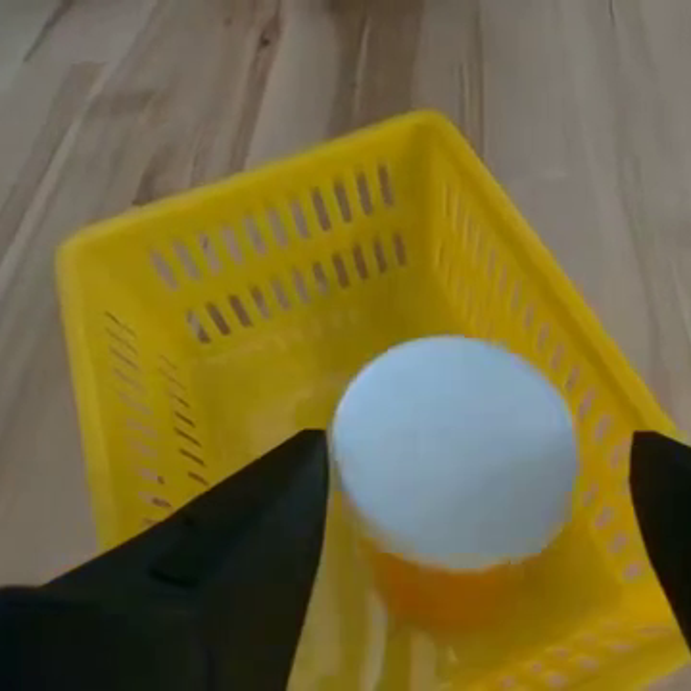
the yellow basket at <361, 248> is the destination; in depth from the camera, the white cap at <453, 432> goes farther
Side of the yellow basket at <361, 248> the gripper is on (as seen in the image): right
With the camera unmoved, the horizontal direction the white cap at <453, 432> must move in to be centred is left.
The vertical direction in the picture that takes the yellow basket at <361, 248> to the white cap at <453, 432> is down.
